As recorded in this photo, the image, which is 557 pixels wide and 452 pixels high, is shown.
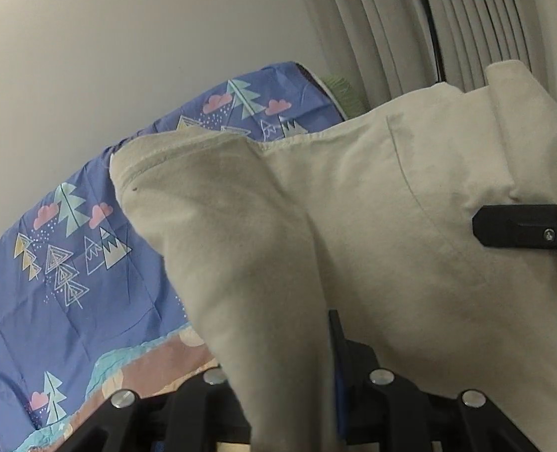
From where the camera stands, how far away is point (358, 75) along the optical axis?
1126mm

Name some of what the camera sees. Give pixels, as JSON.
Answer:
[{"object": "soft pale-grey fleece garment", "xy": [395, 234]}]

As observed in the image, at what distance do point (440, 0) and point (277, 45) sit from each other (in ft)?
2.133

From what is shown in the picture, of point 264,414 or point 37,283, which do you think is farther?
point 37,283

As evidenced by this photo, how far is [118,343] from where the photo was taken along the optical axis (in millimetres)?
649

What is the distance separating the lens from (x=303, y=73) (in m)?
0.923

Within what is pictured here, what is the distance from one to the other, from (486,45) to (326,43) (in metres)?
0.719

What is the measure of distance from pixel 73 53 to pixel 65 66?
50mm

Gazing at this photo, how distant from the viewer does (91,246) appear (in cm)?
68.7

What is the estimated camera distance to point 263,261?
3.67 inches

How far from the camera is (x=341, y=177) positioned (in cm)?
16.2

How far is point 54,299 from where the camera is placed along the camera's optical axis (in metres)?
0.635

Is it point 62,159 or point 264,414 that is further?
point 62,159

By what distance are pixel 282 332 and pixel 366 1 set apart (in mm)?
1171

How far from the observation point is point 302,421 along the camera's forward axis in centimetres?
6.9

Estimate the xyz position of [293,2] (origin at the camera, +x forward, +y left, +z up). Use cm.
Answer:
(105.2, -5.0, 97.8)

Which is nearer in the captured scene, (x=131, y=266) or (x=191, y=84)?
(x=131, y=266)

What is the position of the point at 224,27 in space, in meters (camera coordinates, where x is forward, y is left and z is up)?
(0.934, 0.207, 0.739)
